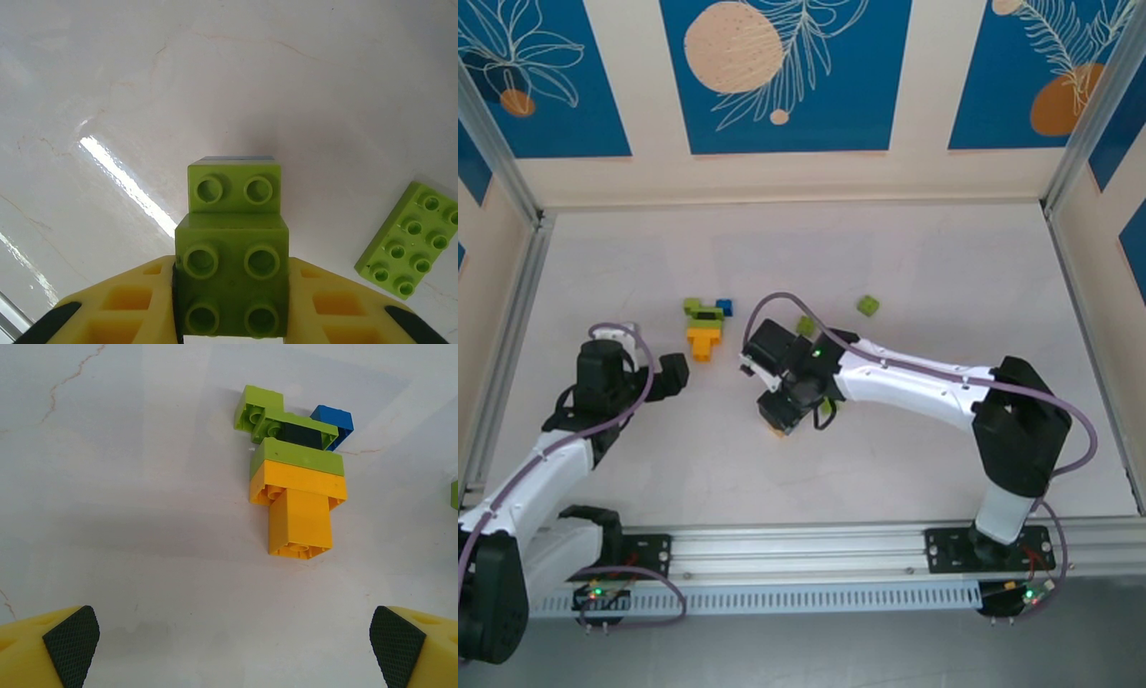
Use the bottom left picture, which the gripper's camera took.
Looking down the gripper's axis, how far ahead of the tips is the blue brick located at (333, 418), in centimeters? 17.1 cm in the pointing direction.
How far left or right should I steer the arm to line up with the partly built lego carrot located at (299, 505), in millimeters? 44 mm to the right or so.
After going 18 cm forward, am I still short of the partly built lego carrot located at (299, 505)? No.
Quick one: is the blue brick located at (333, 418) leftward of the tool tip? No.
